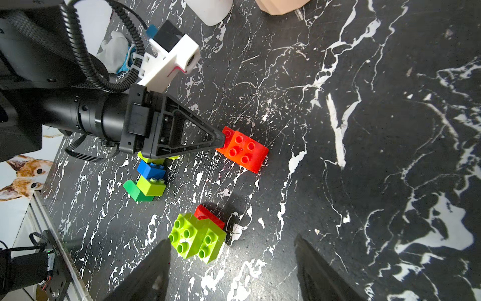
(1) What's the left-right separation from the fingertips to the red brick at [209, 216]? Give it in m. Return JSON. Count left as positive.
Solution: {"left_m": 0.033}
